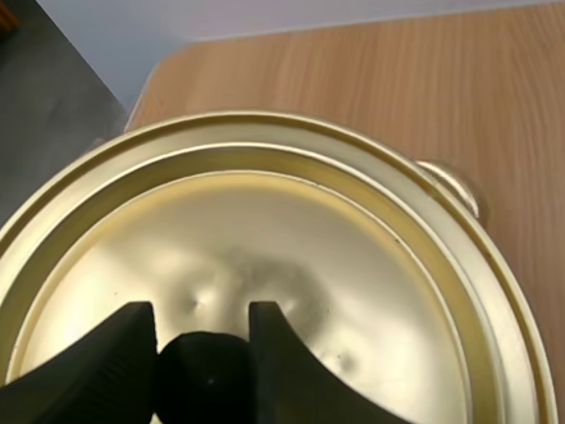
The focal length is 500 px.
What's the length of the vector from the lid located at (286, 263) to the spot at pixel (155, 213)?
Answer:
4.7 cm
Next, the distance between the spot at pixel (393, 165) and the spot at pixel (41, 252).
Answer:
11.4 cm
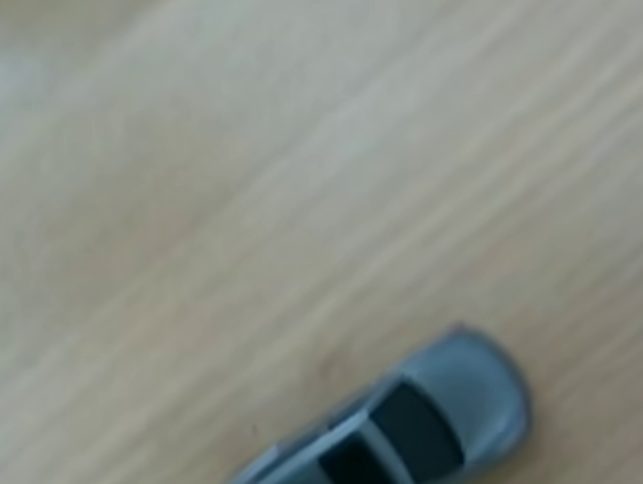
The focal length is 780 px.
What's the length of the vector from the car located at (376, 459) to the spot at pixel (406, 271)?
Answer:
4.4 cm
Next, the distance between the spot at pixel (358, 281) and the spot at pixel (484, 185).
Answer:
3.4 cm
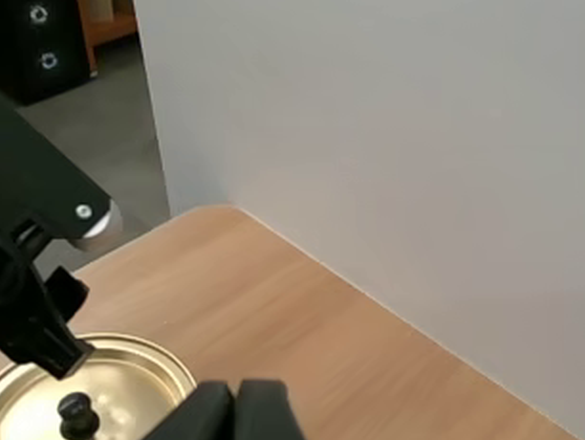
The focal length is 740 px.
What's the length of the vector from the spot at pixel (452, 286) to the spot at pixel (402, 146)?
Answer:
13.1 cm
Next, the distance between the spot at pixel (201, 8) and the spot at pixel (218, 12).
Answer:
2.7 cm
